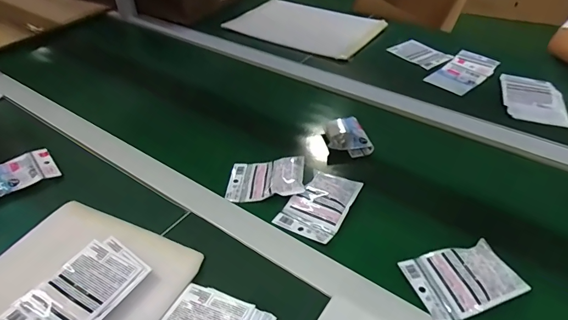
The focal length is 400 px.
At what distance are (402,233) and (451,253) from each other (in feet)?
0.229

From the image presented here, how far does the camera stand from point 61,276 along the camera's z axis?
0.516m

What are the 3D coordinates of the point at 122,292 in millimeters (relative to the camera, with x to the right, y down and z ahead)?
(-201, 165, 499)

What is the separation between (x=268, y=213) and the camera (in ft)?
2.095

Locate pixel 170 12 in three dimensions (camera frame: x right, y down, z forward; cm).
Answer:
(-33.0, -42.5, 116.1)

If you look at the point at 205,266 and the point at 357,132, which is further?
the point at 357,132

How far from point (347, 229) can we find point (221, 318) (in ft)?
0.740

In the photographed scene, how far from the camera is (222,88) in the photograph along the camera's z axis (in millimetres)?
804

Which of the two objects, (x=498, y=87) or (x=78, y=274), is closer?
(x=78, y=274)

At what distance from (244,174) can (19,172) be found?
38.1 centimetres

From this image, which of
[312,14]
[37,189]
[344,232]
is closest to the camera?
[344,232]

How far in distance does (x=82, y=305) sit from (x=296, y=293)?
0.866ft

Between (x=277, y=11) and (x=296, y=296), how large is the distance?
933 millimetres

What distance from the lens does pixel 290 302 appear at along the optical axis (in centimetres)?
49.5

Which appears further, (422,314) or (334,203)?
(334,203)

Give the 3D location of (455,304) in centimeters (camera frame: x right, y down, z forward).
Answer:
(21.3, 18.0, 49.8)

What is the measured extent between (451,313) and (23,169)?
69.8cm

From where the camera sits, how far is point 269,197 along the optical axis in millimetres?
655

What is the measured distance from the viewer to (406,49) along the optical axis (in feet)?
3.418

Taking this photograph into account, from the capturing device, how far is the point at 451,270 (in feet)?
1.760

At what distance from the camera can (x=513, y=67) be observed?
1.066 m

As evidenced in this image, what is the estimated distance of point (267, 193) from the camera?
0.659m

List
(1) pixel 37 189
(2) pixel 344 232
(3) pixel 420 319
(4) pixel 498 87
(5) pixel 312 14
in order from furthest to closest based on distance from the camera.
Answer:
(5) pixel 312 14 > (4) pixel 498 87 > (1) pixel 37 189 > (2) pixel 344 232 > (3) pixel 420 319
